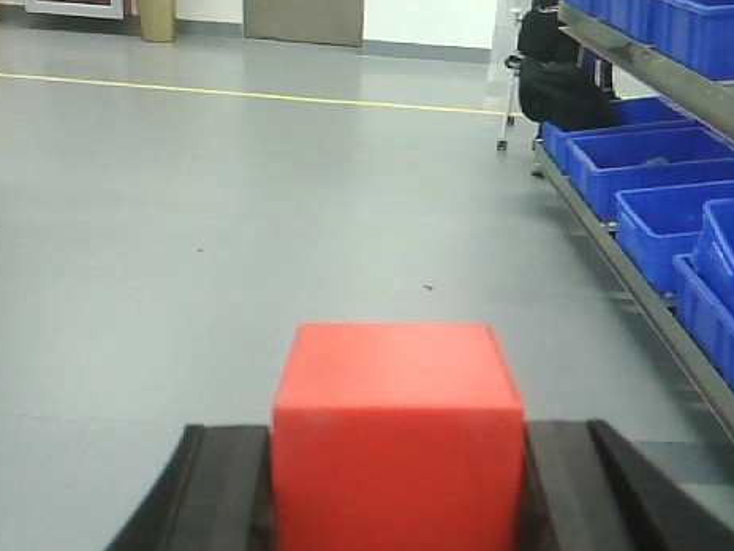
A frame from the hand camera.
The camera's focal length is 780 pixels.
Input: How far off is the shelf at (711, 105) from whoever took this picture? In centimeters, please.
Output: 166.1
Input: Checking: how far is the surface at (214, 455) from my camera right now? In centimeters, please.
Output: 10.7
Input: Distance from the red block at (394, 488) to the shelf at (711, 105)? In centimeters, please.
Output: 176.2
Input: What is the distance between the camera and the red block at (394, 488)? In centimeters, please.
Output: 10.7
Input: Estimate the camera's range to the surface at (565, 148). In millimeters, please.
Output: 2618
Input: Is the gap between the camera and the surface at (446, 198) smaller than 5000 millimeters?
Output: Yep.
